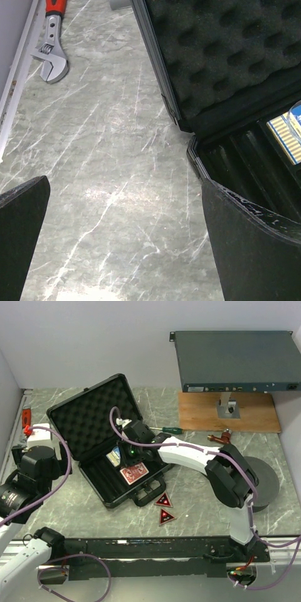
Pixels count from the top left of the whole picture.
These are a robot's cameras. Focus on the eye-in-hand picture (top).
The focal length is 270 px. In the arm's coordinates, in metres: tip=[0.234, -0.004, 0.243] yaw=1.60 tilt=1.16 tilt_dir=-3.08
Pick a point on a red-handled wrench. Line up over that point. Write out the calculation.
Red-handled wrench: at (51, 53)
Where the gripper would land: (143, 210)
Gap right in the picture ≈ -0.153 m
Gap up in the picture ≈ 0.251 m
Picture right, in the arm's axes = (cos(yaw), sin(yaw)) = (cos(1.60), sin(1.60)) = (-0.029, 1.000)
Picture up, in the arm's axes = (-sin(yaw), cos(yaw)) = (-1.000, -0.029)
Move = gap right · picture right + gap up · picture up = -0.153 · (-0.029, 1.000) + 0.251 · (-1.000, -0.029) = (-0.247, -0.160) m
Goal = tip + move = (0.234, -0.004) + (-0.247, -0.160) = (-0.013, -0.164) m
Distance to move = √((-0.247)² + (-0.160)²) = 0.294 m
Lined up before moving (within 0.02 m)? 0.294 ≥ 0.02, so no
